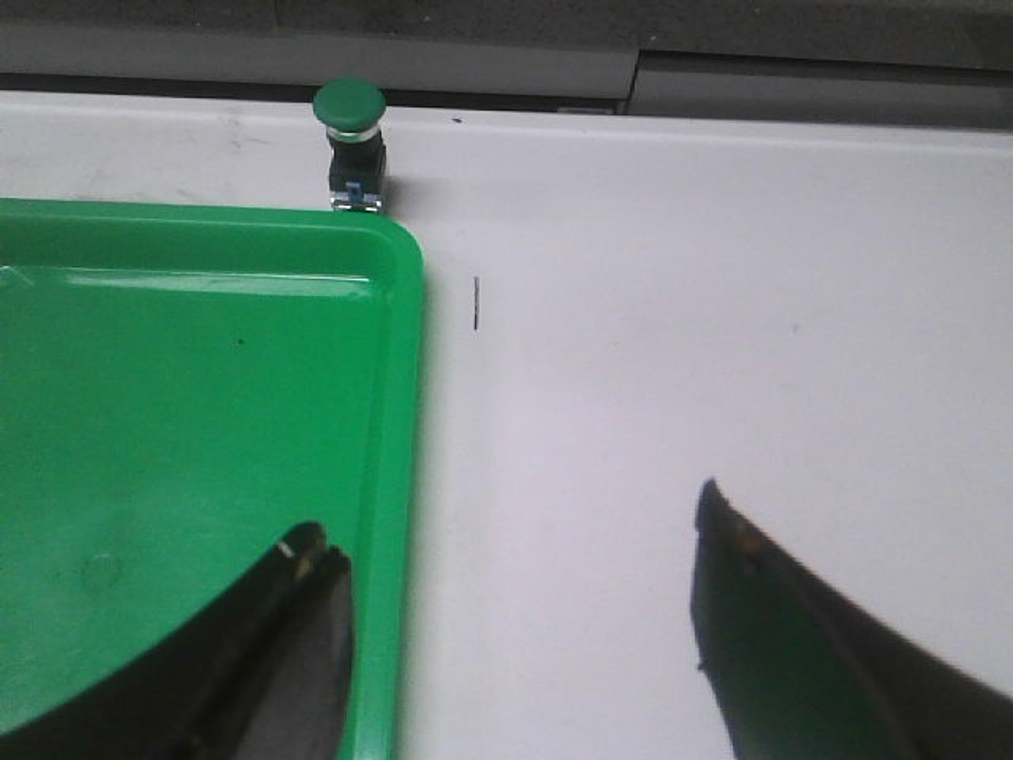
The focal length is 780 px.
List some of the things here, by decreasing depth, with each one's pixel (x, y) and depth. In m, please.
small bottle with green cap: [350, 110]; 0.413 m
green plastic tray: [182, 388]; 0.393 m

